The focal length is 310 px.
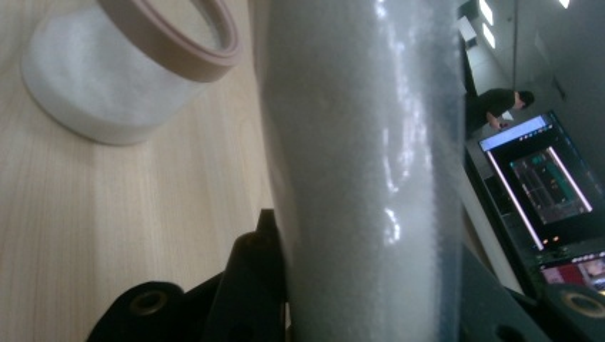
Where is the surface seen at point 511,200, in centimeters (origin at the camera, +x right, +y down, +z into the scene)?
(145.6, 20.5, 214.0)

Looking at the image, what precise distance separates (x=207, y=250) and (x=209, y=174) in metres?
0.060

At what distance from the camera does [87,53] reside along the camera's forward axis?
143 millimetres

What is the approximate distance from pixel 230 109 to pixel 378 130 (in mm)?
261

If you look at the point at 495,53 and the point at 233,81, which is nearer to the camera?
the point at 233,81

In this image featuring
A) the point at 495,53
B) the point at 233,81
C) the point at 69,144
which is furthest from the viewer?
the point at 495,53

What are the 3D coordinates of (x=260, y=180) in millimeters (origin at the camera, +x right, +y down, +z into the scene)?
(-39, 9, 296)

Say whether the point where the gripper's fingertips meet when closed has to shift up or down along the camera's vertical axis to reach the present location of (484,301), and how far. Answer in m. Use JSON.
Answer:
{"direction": "down", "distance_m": 0.019}

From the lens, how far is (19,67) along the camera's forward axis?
0.159 metres

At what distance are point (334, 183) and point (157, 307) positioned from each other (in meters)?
0.043

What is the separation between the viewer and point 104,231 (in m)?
0.164

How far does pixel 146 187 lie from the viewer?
0.194m

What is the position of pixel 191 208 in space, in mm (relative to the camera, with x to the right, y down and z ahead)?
(-77, 27, 217)

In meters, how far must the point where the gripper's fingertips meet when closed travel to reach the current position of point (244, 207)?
0.164

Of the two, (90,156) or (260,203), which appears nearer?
(90,156)

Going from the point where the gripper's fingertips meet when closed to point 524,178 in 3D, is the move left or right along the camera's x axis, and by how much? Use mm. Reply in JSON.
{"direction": "right", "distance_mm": 1535}

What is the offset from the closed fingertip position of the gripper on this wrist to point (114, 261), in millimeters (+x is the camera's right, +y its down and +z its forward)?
(-107, 41, 50)

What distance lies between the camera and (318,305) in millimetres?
60

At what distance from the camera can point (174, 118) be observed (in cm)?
23.5

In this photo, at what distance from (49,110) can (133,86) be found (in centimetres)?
4.8

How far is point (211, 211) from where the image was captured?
232mm

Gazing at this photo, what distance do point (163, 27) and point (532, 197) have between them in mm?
2556

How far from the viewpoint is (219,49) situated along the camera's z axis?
15.3cm

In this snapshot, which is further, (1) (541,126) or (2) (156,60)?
(1) (541,126)

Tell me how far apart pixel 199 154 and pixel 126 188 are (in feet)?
0.224

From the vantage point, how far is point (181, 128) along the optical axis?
0.237 m

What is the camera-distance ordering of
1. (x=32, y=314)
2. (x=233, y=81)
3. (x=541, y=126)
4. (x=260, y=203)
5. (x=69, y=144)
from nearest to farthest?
(x=32, y=314) < (x=69, y=144) < (x=260, y=203) < (x=233, y=81) < (x=541, y=126)
